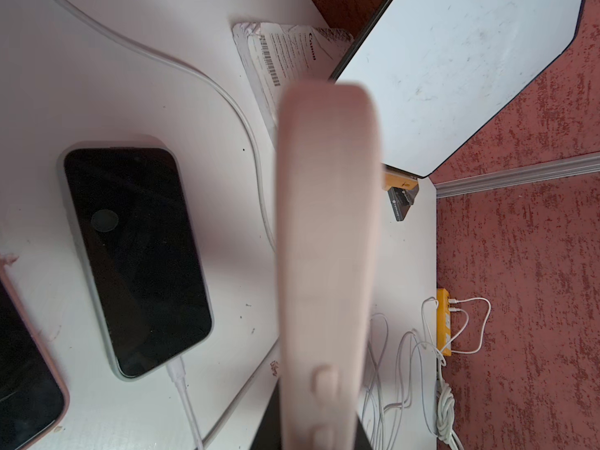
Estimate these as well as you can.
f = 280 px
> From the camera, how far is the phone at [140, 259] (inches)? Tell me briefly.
Relative to the camera, the phone at [140, 259] sits at a depth of 7.7 inches.
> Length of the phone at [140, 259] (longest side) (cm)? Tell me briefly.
End to end, the phone at [140, 259] spans about 14.7 centimeters.
